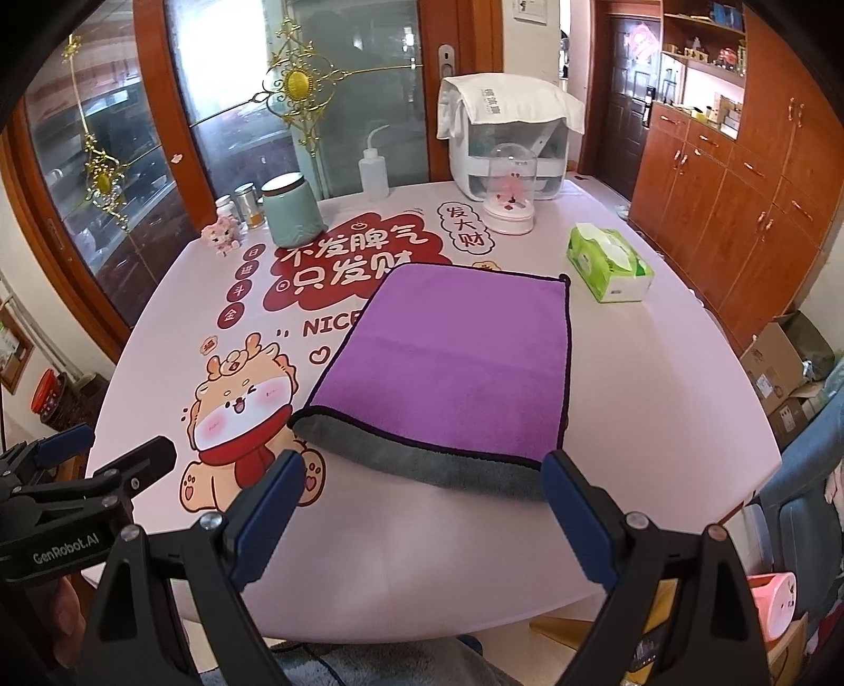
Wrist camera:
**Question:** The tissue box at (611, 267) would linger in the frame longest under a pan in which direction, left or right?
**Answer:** right

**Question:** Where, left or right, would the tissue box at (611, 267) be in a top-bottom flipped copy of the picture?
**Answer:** right

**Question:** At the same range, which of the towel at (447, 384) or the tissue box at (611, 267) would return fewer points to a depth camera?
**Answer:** the tissue box

